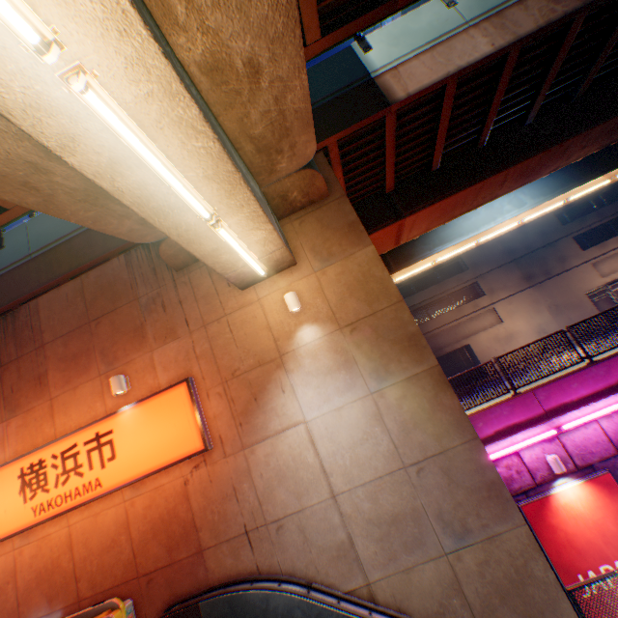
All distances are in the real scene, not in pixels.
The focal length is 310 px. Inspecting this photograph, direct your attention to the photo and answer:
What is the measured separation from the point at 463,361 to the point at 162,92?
110 ft

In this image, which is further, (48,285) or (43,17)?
(48,285)

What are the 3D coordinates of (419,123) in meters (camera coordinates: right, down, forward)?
(3.34, -5.61, 9.33)

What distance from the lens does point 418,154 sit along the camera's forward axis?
1060 centimetres

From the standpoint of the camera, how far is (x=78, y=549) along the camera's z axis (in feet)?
22.6

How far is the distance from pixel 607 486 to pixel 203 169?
12534mm

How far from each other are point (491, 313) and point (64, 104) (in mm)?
33667

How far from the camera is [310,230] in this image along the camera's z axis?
763 cm

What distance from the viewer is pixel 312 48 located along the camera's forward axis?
6.05m

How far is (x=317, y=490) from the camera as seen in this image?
6.20 m

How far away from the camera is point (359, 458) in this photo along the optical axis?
618 cm

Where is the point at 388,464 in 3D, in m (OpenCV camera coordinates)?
(1.56, 3.06, 6.05)

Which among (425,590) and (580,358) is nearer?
(425,590)

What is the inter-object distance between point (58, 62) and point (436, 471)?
24.8 feet

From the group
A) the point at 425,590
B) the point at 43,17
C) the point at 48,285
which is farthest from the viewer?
the point at 48,285

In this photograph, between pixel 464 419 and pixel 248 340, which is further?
pixel 248 340

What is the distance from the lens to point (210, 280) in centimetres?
786

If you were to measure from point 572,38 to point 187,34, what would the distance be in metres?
10.9

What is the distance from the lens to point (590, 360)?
32.0ft

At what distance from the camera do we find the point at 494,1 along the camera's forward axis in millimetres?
8195

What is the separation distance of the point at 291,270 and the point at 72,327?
6196 millimetres

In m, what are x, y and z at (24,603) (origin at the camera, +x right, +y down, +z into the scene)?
(-6.29, 6.51, 6.84)

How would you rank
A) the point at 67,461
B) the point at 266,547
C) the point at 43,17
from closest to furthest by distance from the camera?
the point at 43,17 → the point at 266,547 → the point at 67,461
